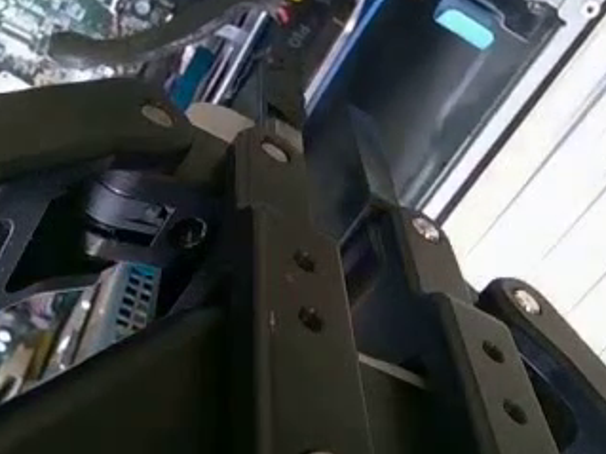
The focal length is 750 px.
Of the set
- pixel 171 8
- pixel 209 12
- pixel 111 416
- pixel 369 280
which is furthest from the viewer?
pixel 171 8

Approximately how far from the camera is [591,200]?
0.423m

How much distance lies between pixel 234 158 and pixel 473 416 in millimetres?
52

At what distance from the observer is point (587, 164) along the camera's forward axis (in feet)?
1.344

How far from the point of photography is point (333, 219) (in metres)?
0.136

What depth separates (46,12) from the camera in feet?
1.099

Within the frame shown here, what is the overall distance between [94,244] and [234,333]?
0.031m

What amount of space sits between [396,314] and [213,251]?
2.8 cm

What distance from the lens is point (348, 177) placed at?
0.138 meters

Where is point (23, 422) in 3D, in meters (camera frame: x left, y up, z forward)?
(0.024, -0.017, 0.065)

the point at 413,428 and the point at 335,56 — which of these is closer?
the point at 413,428

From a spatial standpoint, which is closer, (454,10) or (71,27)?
(454,10)

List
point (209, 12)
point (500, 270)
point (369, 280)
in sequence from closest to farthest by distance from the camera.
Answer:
point (369, 280)
point (209, 12)
point (500, 270)

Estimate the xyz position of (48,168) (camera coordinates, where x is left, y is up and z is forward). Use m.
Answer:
(0.031, 0.007, 0.090)

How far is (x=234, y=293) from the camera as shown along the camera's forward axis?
88 mm

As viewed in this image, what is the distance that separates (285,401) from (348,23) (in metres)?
0.156

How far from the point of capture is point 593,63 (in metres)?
0.376

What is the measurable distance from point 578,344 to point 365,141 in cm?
5.4

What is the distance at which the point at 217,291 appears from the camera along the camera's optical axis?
0.093 m

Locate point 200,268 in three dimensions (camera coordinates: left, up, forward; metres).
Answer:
(0.015, -0.006, 0.112)

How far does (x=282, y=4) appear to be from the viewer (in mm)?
197

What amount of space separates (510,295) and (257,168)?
42mm

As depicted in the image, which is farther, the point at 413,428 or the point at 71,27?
the point at 71,27
